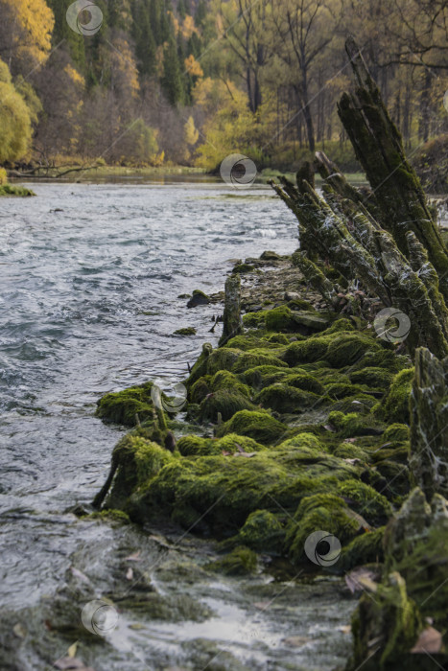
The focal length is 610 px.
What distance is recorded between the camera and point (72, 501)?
4074mm

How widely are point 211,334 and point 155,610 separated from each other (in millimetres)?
6356

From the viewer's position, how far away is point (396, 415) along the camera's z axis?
15.4 ft

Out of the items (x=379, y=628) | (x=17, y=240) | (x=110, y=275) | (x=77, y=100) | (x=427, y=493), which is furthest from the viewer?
(x=77, y=100)

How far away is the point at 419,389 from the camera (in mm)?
3105

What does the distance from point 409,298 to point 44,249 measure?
46.0 feet

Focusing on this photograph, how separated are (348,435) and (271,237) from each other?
55.4ft

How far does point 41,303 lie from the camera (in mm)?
11078

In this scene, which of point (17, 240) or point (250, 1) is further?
point (250, 1)

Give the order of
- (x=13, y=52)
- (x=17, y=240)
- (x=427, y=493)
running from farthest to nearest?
(x=13, y=52)
(x=17, y=240)
(x=427, y=493)

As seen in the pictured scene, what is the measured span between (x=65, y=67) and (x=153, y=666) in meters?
70.0

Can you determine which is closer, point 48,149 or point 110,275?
point 110,275

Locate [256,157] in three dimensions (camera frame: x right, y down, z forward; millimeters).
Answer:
(3009, -16418, 56625)

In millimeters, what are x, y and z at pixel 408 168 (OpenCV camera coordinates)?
(1787, -1624, 5953)

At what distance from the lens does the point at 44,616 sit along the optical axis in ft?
9.29

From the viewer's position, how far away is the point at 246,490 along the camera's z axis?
12.2 ft

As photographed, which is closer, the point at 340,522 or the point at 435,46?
the point at 340,522

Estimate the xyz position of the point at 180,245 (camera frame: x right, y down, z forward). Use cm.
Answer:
(-132, -274, 1877)

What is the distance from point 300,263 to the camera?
895 centimetres

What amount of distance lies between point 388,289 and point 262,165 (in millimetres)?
54720

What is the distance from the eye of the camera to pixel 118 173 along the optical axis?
62.4 metres

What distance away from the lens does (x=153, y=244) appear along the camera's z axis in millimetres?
18719

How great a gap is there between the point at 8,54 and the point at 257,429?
175 feet
